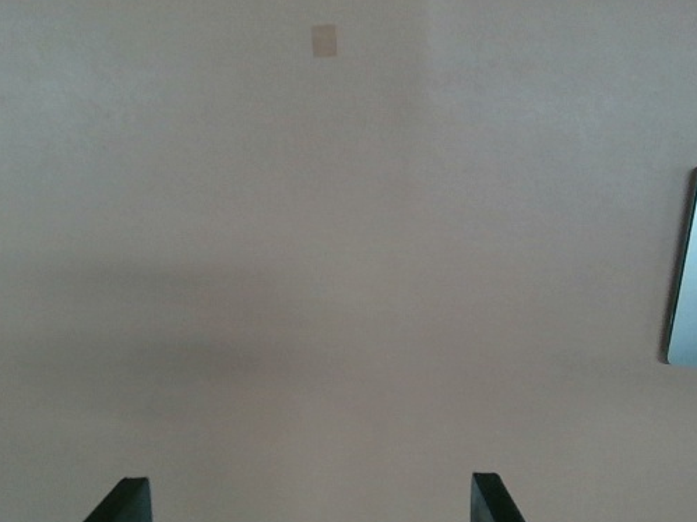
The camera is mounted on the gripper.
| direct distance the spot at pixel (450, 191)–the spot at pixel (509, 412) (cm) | 25 |
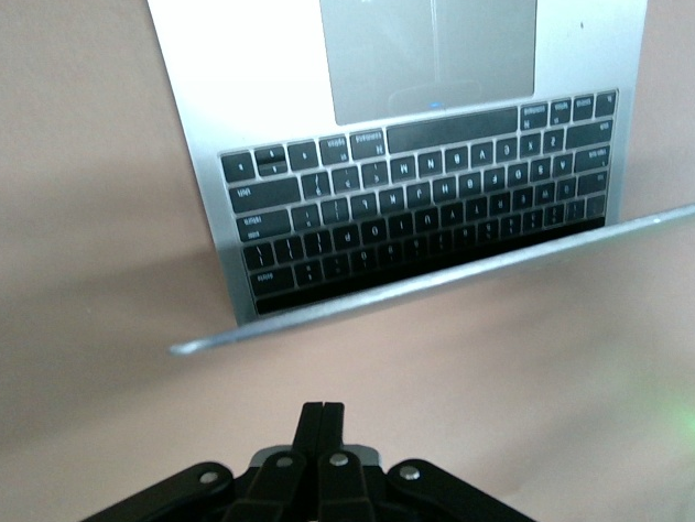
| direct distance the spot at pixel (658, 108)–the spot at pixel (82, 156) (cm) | 39 |
